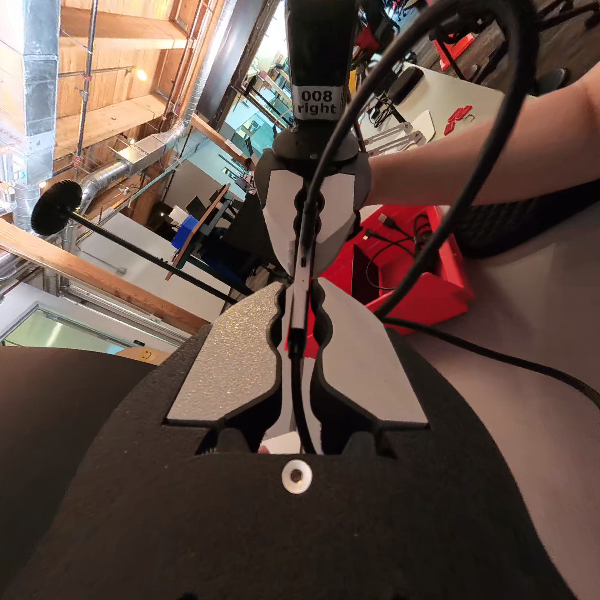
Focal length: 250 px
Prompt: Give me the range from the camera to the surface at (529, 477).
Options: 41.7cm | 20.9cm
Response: 20.9cm

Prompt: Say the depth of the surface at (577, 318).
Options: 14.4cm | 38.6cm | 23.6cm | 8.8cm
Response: 23.6cm

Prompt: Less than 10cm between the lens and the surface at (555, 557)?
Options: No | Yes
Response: No

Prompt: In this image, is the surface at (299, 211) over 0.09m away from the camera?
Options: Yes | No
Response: Yes

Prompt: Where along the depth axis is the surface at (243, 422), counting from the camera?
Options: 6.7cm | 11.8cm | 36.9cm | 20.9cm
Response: 6.7cm

